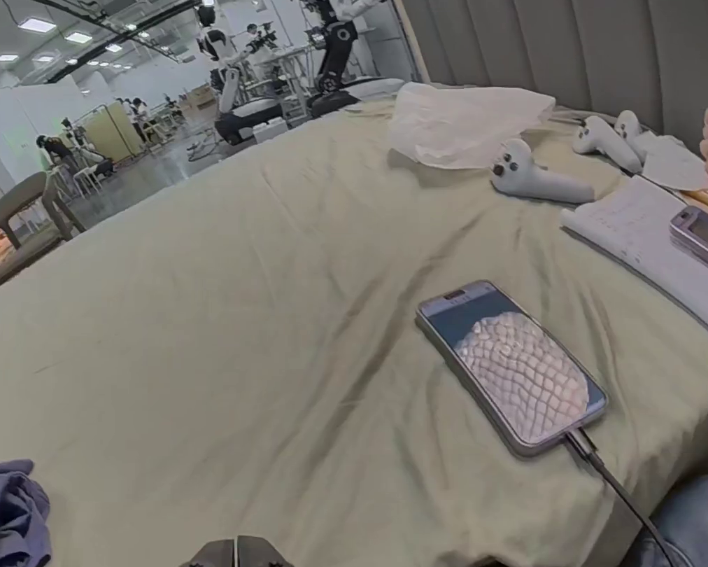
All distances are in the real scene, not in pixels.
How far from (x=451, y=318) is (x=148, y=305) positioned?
374mm

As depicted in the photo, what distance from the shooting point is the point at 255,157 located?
97.6cm

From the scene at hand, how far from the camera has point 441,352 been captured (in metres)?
0.29

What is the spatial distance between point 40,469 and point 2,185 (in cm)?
794.4

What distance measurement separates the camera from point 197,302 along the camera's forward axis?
434 mm

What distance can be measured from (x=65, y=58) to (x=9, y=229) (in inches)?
265.75

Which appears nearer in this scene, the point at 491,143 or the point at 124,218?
the point at 491,143

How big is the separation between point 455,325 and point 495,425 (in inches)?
3.55

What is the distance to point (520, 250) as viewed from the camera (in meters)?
0.37

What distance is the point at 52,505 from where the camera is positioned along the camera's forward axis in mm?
224

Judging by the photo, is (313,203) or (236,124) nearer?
(313,203)

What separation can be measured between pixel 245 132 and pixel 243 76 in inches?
27.13

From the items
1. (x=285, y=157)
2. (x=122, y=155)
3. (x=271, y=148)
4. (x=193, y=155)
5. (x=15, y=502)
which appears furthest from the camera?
(x=122, y=155)

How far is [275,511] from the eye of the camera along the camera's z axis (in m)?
0.20

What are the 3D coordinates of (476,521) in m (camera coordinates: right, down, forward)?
(0.071, 0.116, 0.179)

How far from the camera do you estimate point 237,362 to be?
329 mm

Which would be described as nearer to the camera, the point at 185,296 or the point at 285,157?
the point at 185,296

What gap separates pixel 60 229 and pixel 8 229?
24.18 inches

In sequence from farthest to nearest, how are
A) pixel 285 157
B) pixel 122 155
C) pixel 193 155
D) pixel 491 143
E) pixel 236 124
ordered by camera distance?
pixel 122 155 → pixel 193 155 → pixel 236 124 → pixel 285 157 → pixel 491 143

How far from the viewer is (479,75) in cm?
92.6

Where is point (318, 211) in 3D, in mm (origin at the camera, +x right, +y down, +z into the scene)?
(-46, -101, 556)

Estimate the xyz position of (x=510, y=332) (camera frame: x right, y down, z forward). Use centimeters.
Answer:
(11.5, 3.1, 28.1)

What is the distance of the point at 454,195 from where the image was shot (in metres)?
0.49
